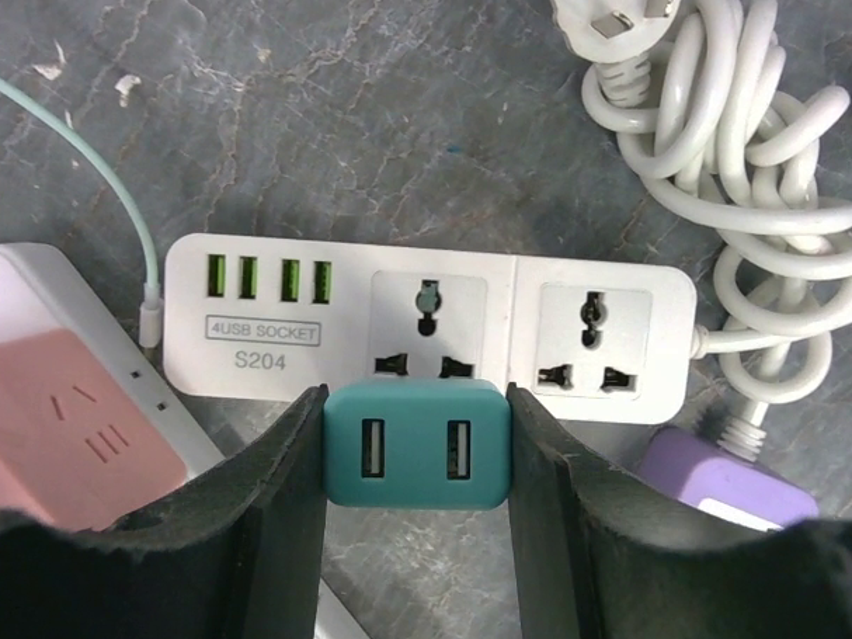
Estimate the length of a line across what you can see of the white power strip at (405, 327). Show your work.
Real size ≈ 15.7 cm
Opposite edges: (165, 312), (689, 346)
Size in pixels = √((689 − 165)² + (346 − 312)²) = 525 px
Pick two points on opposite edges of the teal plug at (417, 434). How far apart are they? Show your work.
Real size ≈ 2.7 cm
Opposite edges: (417, 379), (417, 507)
Size in pixels = 507 − 379 = 128 px
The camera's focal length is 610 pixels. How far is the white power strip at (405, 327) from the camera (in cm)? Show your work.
Distance = focal length × real size ÷ size in pixels = 610 × 15.7 ÷ 525 = 18.2 cm
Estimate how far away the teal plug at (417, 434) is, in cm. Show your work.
Distance = focal length × real size ÷ size in pixels = 610 × 2.7 ÷ 128 = 12.9 cm
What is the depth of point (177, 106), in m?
0.201
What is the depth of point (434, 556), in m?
0.226
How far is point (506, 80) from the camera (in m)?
0.206
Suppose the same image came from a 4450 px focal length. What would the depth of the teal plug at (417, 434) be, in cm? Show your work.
Distance = focal length × real size ÷ size in pixels = 4450 × 2.7 ÷ 128 = 93.9 cm
